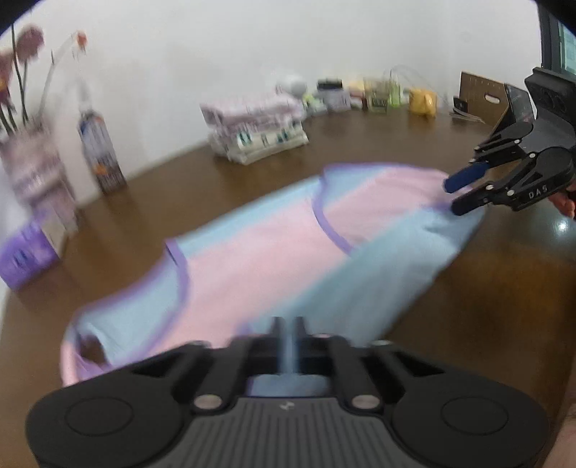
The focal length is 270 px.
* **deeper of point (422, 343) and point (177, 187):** point (177, 187)
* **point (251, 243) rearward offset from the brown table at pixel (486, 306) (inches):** 4
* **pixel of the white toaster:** Not found
